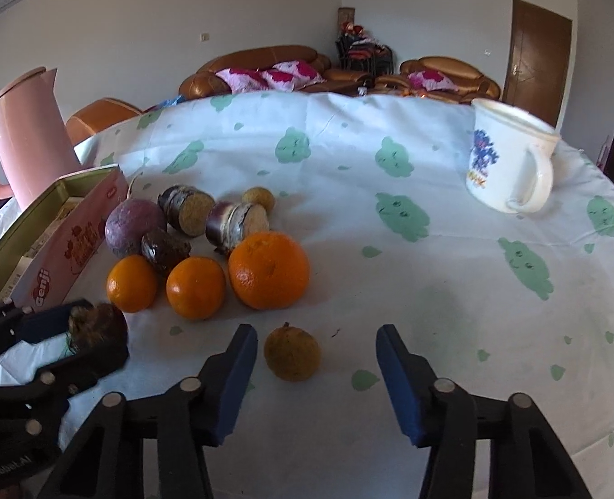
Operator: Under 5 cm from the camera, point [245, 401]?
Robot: No.
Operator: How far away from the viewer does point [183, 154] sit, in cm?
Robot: The camera is 33.8 cm from point [183, 154].
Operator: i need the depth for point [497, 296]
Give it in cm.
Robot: Close to 15.6 cm.
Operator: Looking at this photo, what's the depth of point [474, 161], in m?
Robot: About 0.232 m from the camera.
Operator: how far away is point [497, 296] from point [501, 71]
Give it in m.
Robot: Roughly 4.123 m.
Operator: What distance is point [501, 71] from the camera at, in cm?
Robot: 244.5 cm from the camera.
